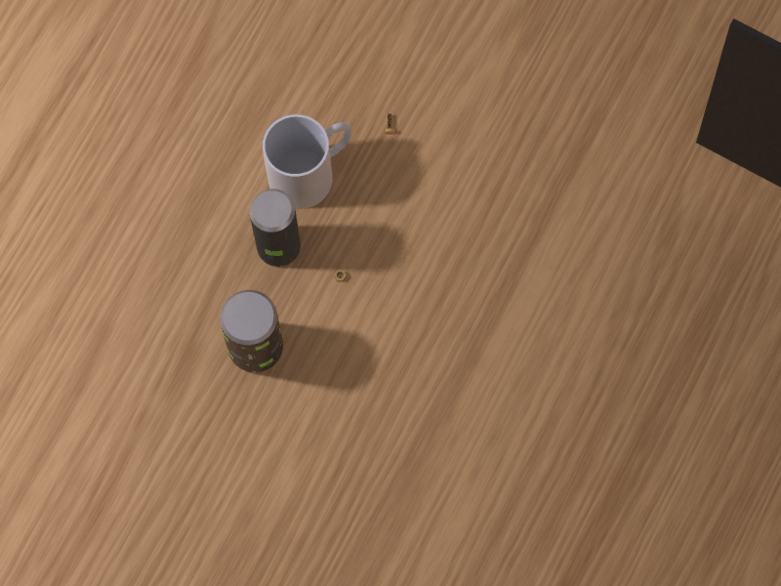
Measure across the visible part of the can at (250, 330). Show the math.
Real size ≈ 6.4 cm
Edges: (224, 336), (279, 325)
Apparent size = √((279 − 224)² + (336 − 325)²) = 56 px
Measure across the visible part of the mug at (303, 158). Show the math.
Real size ≈ 8.8 cm
Edges: (262, 141), (331, 170)
Apparent size = √((331 − 262)² + (170 − 141)²) = 75 px
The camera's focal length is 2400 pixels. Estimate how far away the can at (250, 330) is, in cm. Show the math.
Distance = focal length × real size / apparent size = 2400 × 6.4 / 56 = 274.3 cm
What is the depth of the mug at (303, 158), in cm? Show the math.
Distance = focal length × real size / apparent size = 2400 × 8.8 / 75 = 281.6 cm
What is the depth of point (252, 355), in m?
2.77
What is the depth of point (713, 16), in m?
2.97
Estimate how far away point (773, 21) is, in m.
2.97
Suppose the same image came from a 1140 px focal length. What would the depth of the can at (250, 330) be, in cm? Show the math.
Distance = focal length × real size / apparent size = 1140 × 6.4 / 56 = 130.3 cm
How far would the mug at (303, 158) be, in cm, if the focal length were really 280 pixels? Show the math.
Distance = focal length × real size / apparent size = 280 × 8.8 / 75 = 32.9 cm
